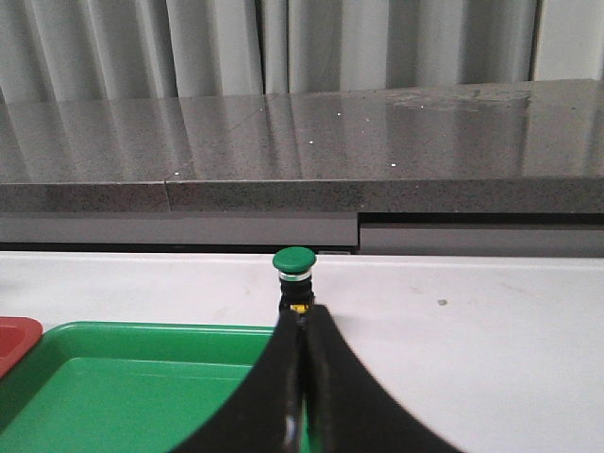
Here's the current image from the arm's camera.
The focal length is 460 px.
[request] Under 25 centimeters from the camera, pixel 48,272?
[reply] No
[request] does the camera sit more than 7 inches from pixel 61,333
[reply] Yes
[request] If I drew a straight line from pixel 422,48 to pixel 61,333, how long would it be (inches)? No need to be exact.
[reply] About 37 inches, straight-line.
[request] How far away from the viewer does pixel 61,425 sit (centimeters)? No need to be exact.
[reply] It's about 35 centimeters away.
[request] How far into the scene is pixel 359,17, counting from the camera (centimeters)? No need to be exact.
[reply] The depth is 106 centimeters.
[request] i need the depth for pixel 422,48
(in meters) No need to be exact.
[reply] Looks like 1.07 meters.
